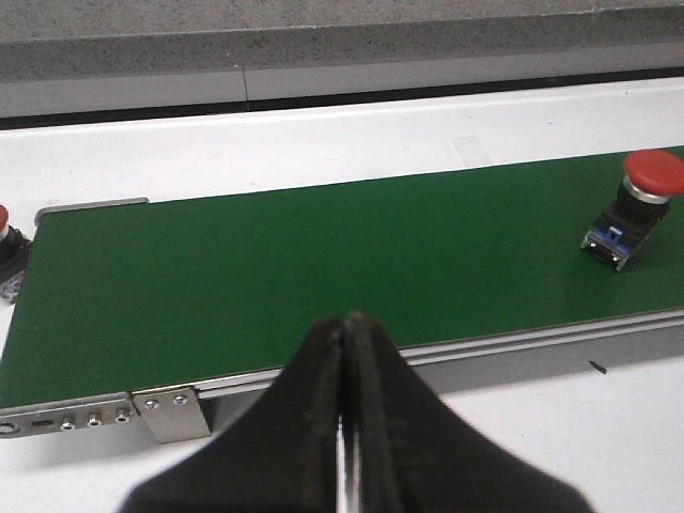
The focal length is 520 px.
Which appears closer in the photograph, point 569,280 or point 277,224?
point 569,280

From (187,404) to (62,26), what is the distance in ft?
1.284

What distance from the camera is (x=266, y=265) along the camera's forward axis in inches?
13.84

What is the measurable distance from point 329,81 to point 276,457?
54.2 cm

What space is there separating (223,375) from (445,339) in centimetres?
13.2

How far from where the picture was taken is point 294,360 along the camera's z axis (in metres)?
0.094

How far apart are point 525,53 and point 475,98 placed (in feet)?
0.228

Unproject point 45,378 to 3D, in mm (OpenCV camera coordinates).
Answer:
(-166, 81, 295)

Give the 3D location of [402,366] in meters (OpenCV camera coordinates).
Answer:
(0.010, 0.023, 0.090)

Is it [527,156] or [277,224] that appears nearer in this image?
[277,224]

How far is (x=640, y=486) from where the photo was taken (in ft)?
1.078

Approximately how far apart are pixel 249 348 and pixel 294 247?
0.081 m

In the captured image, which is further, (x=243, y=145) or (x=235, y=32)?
(x=243, y=145)

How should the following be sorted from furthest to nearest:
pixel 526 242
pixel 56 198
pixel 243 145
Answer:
pixel 243 145 > pixel 56 198 > pixel 526 242

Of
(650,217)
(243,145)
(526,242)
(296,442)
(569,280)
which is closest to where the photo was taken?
(296,442)

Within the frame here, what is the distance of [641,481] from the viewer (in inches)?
13.02

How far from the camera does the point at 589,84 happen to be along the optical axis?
2.058ft

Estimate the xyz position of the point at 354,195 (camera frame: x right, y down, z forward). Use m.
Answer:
(0.009, -0.029, 0.398)

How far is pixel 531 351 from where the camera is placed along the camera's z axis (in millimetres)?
389

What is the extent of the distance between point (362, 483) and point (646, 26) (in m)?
0.645

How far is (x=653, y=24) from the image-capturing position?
0.569 metres

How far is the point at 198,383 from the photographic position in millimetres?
297

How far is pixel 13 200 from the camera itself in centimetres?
47.9
